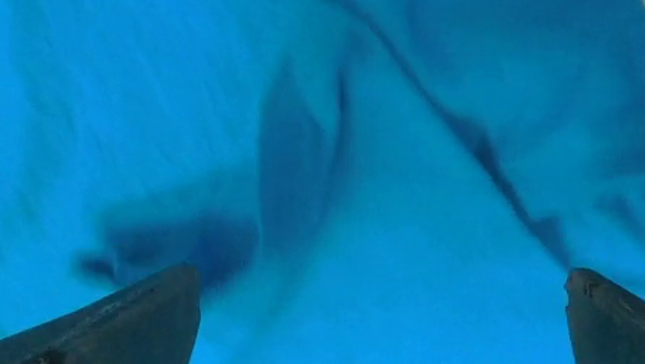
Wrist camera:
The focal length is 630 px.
<question>depth from camera for the shirt near column 359, row 72
Measure in centimetres. Round it.</question>
<answer>It's roughly 15 cm from the lens.</answer>
<question>What distance is the spot at pixel column 174, row 38 from the camera at in centimetres? Round it.</question>
<answer>About 16 cm.</answer>
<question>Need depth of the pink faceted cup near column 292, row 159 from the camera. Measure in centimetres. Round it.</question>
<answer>I can't find the pink faceted cup in this picture.</answer>
<question>Tell me the distance from the viewpoint to the spot at pixel column 638, row 113. Measure in centimetres. Round it.</question>
<answer>15 cm from the camera.</answer>
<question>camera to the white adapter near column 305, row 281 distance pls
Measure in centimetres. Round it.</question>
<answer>I don't see a white adapter.</answer>
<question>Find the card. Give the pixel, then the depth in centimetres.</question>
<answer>I can't answer that: there isn't a card in the photo.</answer>
